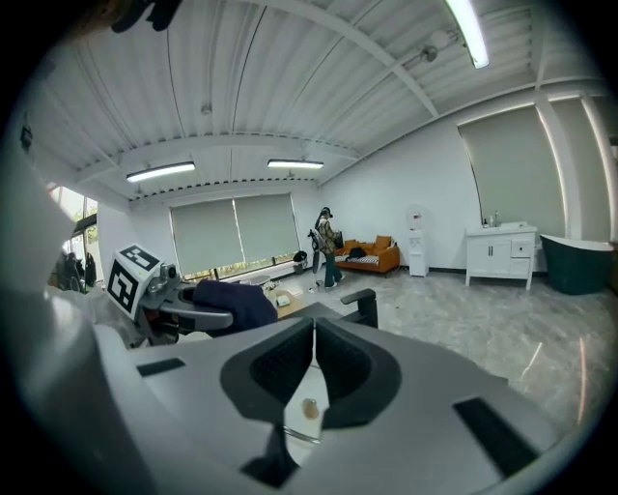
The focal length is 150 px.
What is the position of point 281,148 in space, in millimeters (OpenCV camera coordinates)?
(-561, -1656, 2166)

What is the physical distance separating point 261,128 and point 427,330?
3299 mm

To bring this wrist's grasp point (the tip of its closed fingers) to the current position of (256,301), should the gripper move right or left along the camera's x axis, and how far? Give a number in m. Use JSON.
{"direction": "left", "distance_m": 0.085}

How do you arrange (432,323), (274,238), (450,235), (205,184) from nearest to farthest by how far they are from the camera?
(432,323), (450,235), (205,184), (274,238)

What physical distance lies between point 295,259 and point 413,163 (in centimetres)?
378.1

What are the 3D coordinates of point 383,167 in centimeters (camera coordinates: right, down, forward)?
(148.0, -168.2, 273.4)

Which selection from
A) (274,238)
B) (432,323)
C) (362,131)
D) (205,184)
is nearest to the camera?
(432,323)

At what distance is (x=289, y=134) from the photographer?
2.08 metres

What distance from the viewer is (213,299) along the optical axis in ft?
0.59

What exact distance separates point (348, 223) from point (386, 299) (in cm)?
246.1

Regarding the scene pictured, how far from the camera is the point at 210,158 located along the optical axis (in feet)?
6.80

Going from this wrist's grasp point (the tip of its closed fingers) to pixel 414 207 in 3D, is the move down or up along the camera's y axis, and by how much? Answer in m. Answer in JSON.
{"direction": "up", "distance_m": 0.739}

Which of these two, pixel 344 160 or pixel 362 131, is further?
pixel 344 160

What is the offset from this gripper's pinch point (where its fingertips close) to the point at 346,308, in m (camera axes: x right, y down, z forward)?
(0.449, 0.826, 1.825)

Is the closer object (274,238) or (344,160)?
(344,160)

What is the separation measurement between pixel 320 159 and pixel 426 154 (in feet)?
7.43

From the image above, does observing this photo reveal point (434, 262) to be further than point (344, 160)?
No

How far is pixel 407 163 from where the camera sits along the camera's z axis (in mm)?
2312

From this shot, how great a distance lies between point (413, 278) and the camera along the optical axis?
2268 mm

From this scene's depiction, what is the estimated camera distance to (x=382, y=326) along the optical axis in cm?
139.6

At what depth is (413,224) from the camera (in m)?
2.29

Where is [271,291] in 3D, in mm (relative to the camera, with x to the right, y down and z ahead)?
(-507, 536, 1648)

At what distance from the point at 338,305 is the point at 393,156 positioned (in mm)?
3030

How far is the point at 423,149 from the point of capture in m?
1.97

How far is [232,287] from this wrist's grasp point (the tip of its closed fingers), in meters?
0.15

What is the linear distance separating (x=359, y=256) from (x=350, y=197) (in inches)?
63.62

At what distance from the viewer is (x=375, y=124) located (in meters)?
2.04
